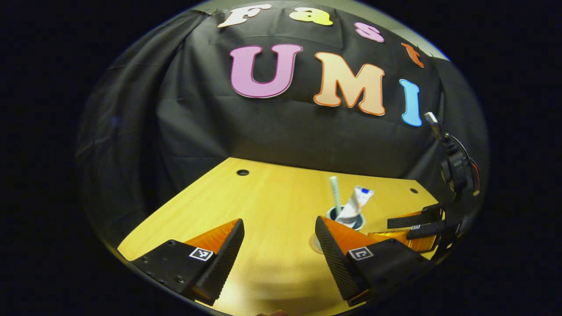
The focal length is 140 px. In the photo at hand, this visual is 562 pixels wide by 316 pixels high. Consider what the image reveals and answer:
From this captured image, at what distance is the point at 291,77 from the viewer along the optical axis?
46.9 cm

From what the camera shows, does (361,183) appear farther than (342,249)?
Yes

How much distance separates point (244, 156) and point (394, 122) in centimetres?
77.2

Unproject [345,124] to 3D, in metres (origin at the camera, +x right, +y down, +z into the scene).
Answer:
(0.278, -0.170, 0.541)

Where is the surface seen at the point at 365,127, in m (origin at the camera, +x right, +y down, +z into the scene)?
(0.375, -0.165, 0.527)

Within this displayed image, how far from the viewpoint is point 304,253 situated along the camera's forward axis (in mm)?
231

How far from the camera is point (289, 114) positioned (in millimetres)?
552

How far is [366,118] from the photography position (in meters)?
0.51

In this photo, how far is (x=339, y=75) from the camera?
44.7 centimetres

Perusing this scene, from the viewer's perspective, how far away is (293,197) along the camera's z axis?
0.44 m

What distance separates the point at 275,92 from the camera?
0.51m

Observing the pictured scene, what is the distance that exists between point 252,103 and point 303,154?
1.121ft

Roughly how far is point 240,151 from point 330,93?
510 millimetres

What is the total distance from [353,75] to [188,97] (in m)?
0.77

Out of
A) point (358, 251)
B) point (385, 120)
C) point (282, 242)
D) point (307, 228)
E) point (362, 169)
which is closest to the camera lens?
point (358, 251)

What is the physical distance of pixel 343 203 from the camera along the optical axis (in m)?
0.41

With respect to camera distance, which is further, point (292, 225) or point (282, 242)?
point (292, 225)

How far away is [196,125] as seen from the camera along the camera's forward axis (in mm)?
570

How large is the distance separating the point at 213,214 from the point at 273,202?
179 millimetres

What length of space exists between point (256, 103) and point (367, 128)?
0.50 metres

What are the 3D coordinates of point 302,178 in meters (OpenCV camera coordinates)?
(0.089, 0.088, 0.573)

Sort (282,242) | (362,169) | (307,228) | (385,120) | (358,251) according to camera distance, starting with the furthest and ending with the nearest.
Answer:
1. (362,169)
2. (385,120)
3. (307,228)
4. (282,242)
5. (358,251)
